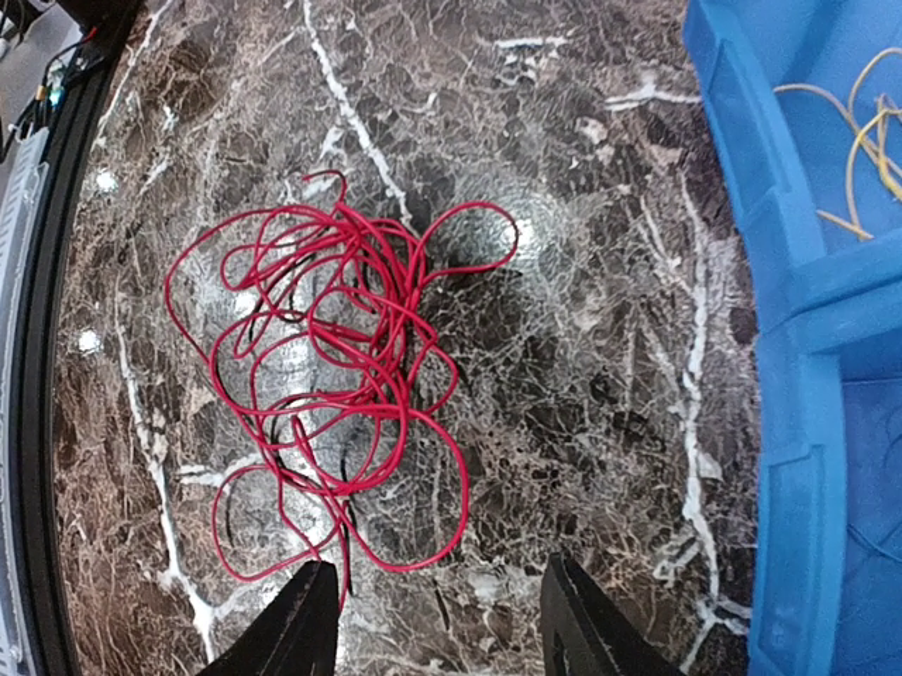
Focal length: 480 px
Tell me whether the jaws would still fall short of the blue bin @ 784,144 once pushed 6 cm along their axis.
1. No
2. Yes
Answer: 2. Yes
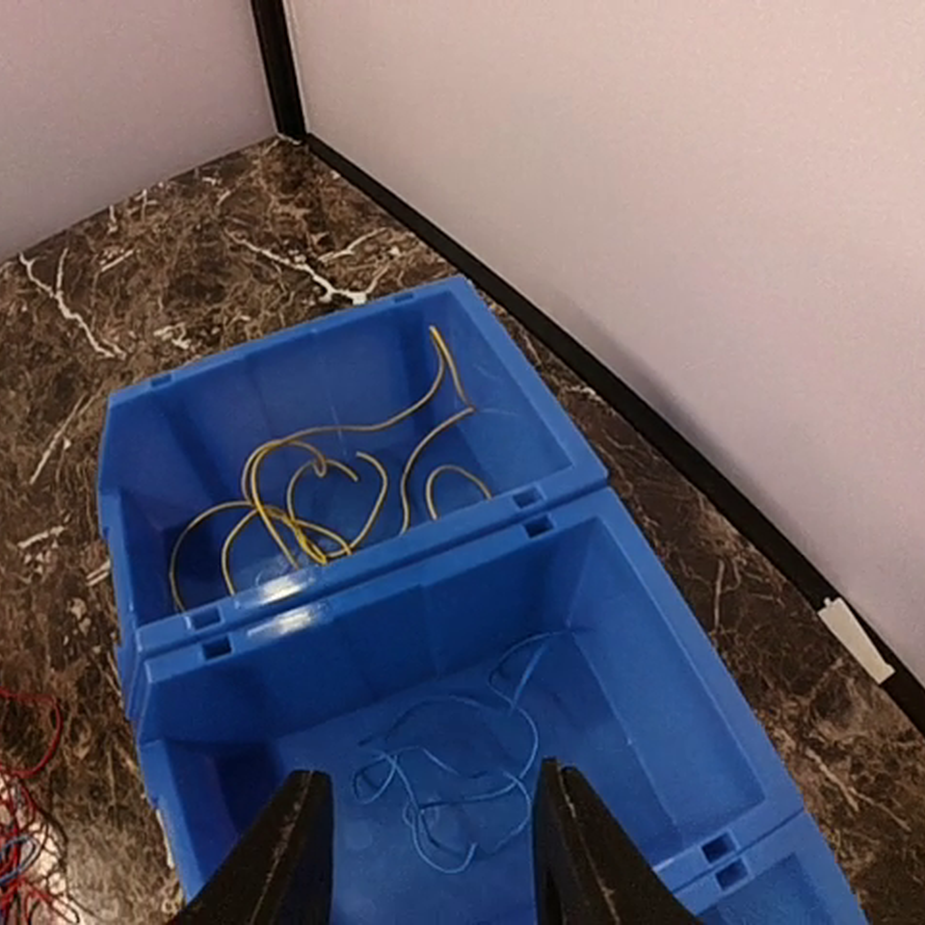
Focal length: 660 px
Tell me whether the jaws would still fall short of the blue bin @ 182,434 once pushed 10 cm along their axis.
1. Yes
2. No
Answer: 1. Yes
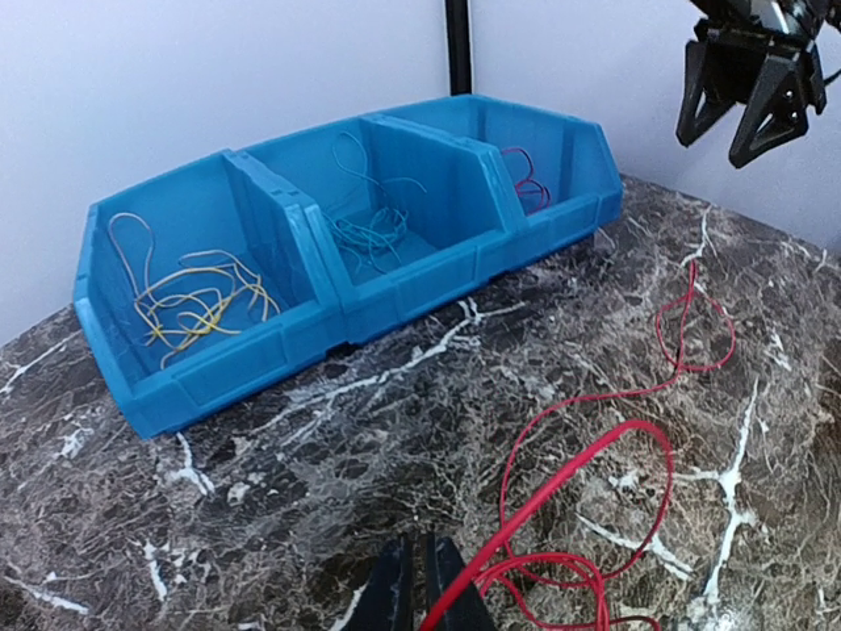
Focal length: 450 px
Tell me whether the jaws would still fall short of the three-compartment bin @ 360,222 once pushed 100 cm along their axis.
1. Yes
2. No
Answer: 2. No
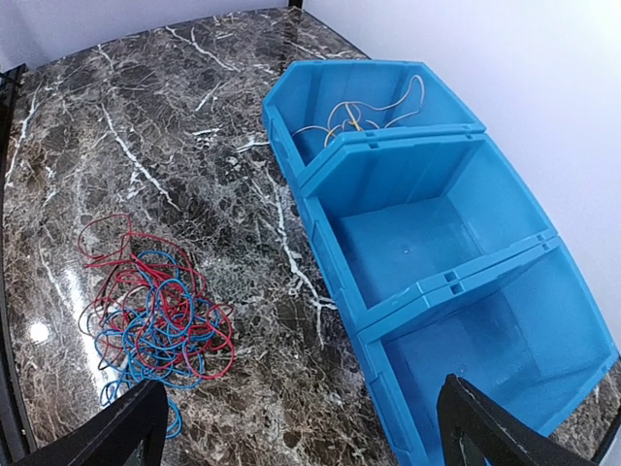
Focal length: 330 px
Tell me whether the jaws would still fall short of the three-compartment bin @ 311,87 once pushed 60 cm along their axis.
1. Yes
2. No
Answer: 2. No
